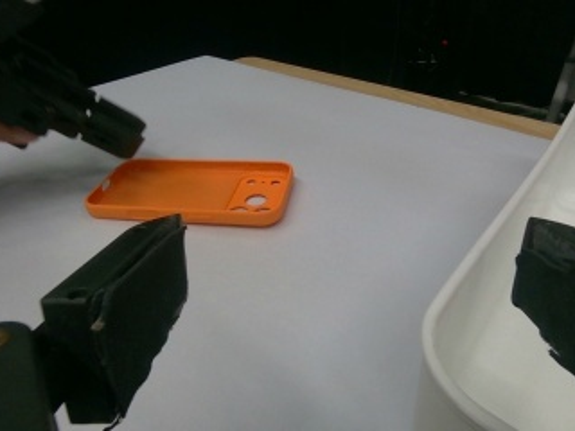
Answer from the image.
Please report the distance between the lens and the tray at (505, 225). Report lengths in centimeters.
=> 12.9
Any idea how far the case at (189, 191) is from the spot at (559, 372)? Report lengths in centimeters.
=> 27.0
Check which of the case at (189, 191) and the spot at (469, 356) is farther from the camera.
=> case at (189, 191)
